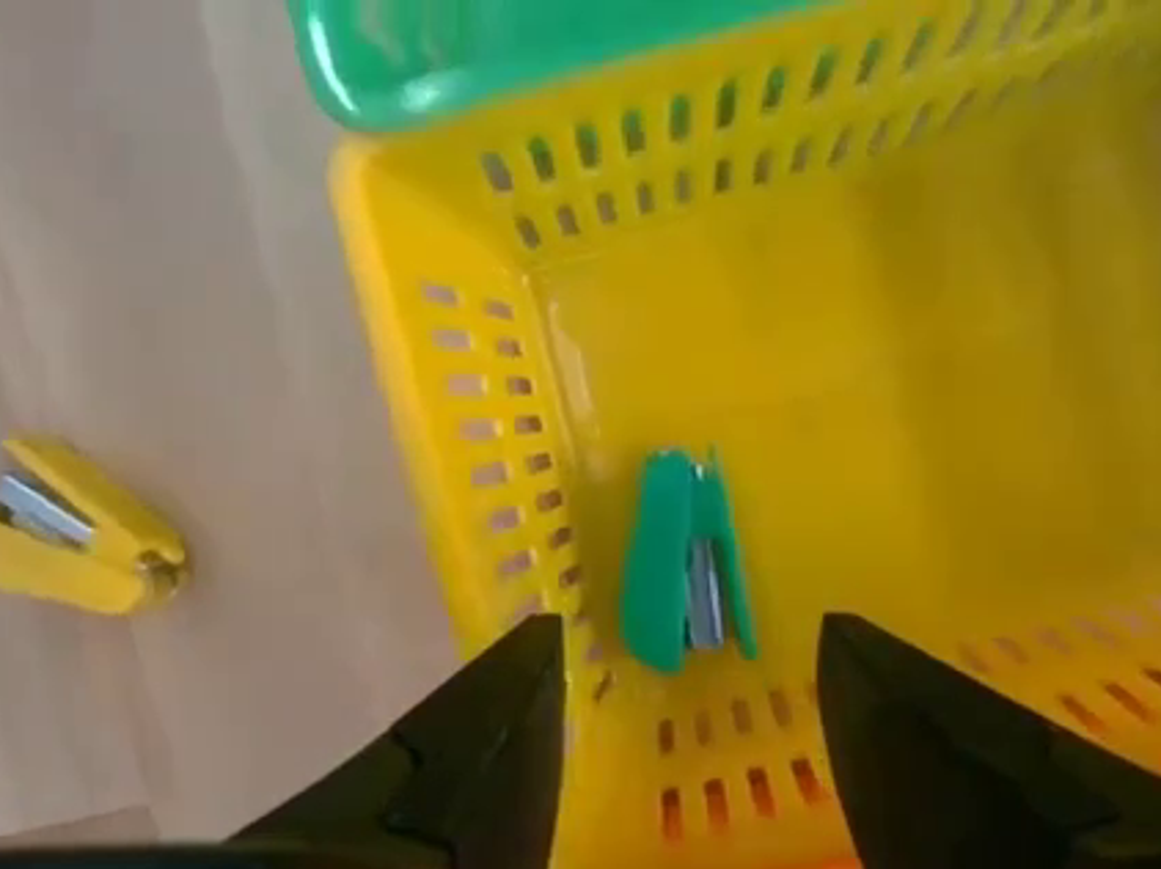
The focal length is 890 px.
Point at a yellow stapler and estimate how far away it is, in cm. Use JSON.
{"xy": [67, 545], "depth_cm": 16.7}
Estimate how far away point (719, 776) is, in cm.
14.3
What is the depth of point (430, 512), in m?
0.119
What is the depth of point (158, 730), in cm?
18.5
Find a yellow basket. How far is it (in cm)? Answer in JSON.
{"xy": [1016, 259], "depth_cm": 16.7}
